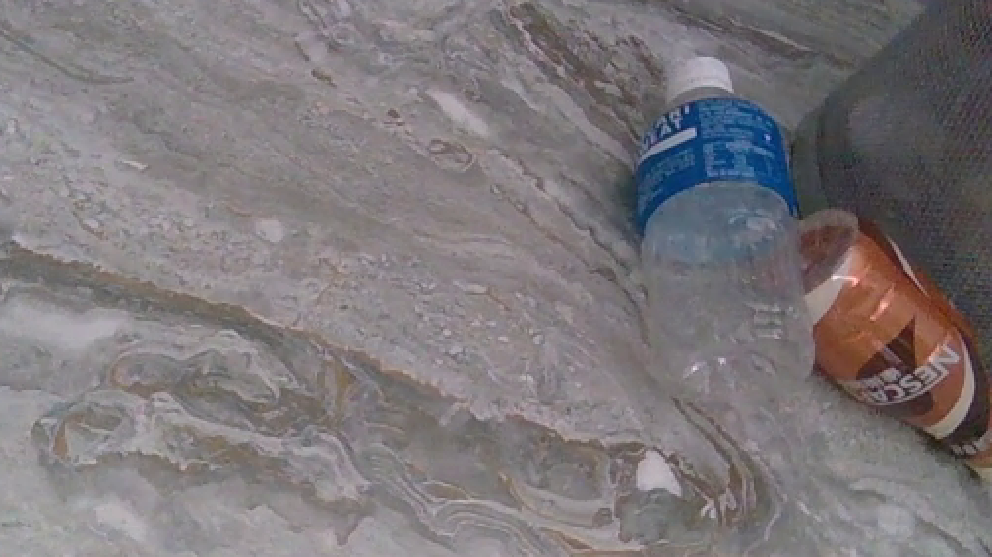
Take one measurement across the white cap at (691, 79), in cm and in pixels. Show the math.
True span ≈ 2.8 cm
Endpoints: (667, 85), (728, 71)
Span in the image = √((728 - 667)² + (85 - 71)²) = 63 px
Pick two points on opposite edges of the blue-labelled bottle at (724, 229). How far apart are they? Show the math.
True span ≈ 6.0 cm
Endpoints: (643, 240), (795, 220)
Span in the image = √((795 - 643)² + (240 - 220)²) = 153 px
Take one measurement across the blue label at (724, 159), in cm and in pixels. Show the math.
True span ≈ 6.2 cm
Endpoints: (636, 169), (787, 152)
Span in the image = √((787 - 636)² + (169 - 152)²) = 152 px
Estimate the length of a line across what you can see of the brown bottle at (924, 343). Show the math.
True span ≈ 5.4 cm
Endpoints: (866, 402), (958, 310)
Span in the image = √((958 - 866)² + (402 - 310)²) = 130 px
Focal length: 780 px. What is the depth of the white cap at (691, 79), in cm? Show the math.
Depth = focal length · true span / span in the image = 780 · 2.8 / 63 = 34.7 cm
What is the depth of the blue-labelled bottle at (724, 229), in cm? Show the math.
Depth = focal length · true span / span in the image = 780 · 6.0 / 153 = 30.6 cm
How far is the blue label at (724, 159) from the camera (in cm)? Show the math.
Depth = focal length · true span / span in the image = 780 · 6.2 / 152 = 31.8 cm
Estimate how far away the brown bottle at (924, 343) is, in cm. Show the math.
Depth = focal length · true span / span in the image = 780 · 5.4 / 130 = 32.4 cm
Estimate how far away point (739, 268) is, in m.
0.30
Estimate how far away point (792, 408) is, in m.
0.35
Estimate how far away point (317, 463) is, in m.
0.26
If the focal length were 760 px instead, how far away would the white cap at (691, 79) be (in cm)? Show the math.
Depth = focal length · true span / span in the image = 760 · 2.8 / 63 = 33.8 cm
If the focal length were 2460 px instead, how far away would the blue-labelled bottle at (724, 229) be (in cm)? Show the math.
Depth = focal length · true span / span in the image = 2460 · 6.0 / 153 = 96.5 cm
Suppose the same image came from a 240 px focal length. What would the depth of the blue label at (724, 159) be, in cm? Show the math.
Depth = focal length · true span / span in the image = 240 · 6.2 / 152 = 9.8 cm
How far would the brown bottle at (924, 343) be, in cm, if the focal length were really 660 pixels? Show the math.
Depth = focal length · true span / span in the image = 660 · 5.4 / 130 = 27.4 cm
